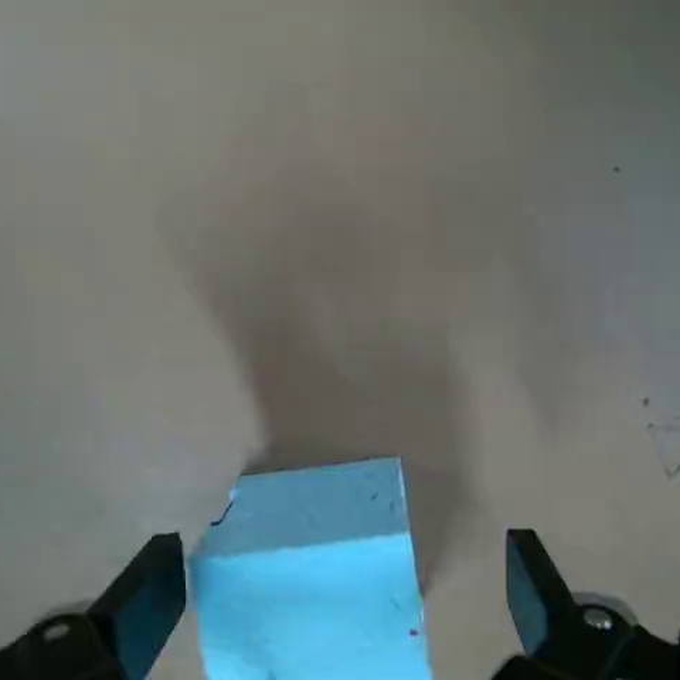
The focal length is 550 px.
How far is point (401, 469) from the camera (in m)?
0.194
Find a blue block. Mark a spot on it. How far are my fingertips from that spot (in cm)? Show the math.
Where the fingertips would meet: pixel (350, 534), depth ≈ 15.6 cm
Blue block: pixel (308, 588), depth ≈ 13.8 cm
Ahead = object depth - fingertip depth = 13.8 - 15.6 = -1.8 cm
Right of the fingertips ≈ -1.0 cm
Down from the fingertips ≈ 0.7 cm
Total distance = √(ahead² + right² + down²) = √((-1.8)² + (-1.0)² + 0.7²) = 2.2 cm
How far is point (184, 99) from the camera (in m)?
0.179
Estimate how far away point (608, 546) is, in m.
0.199
